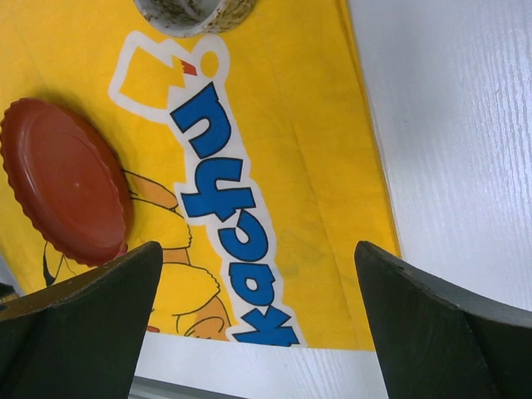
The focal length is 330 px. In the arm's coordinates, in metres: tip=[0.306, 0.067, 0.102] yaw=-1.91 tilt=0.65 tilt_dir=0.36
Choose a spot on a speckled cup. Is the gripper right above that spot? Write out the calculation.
Speckled cup: at (179, 18)
Going straight down, the gripper lands at: (315, 188)
Offset right in the picture: about -0.082 m
Offset up in the picture: about 0.104 m
Picture right, in the arm's axes = (cos(yaw), sin(yaw)) = (cos(-1.91), sin(-1.91)) = (-0.333, -0.943)
Picture up, in the arm's axes = (-sin(yaw), cos(yaw)) = (0.943, -0.333)
Move = offset right * picture right + offset up * picture up = -0.082 * (-0.333, -0.943) + 0.104 * (0.943, -0.333) = (0.125, 0.043) m
Target = tip + move = (0.306, 0.067) + (0.125, 0.043) = (0.431, 0.110) m
Length of the move = sqrt(0.125^2 + 0.043^2) = 0.132 m
Lined up (within 0.02 m)? 0.132 >= 0.02, so no
